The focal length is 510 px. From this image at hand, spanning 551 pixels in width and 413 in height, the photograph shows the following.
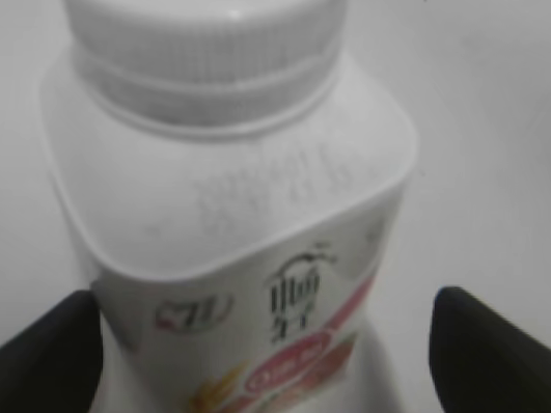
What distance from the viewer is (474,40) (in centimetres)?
22.6

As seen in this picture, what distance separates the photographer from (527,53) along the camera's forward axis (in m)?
0.222

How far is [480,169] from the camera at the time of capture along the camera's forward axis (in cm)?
18.2

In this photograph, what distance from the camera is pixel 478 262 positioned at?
160 mm

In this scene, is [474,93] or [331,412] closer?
[331,412]

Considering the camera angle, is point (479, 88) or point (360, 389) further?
point (479, 88)

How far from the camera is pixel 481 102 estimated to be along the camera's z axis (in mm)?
202

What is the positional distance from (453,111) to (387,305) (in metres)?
0.089

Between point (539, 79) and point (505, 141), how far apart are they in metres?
0.042

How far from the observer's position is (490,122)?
19.6 centimetres

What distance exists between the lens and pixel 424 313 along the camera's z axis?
0.489 ft

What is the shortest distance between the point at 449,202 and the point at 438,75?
0.216 feet

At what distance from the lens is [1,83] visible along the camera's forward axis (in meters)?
0.195

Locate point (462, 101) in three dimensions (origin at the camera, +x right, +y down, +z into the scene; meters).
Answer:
(0.073, -0.041, 0.202)

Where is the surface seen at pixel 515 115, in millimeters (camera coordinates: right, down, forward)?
(92, -35, 199)

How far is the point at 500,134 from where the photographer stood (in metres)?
0.193

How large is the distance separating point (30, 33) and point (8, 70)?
2.4 centimetres

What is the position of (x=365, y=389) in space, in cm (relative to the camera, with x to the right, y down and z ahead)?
(2.3, 4.7, 13.6)

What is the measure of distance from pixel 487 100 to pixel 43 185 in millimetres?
168

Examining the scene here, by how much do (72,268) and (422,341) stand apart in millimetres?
101
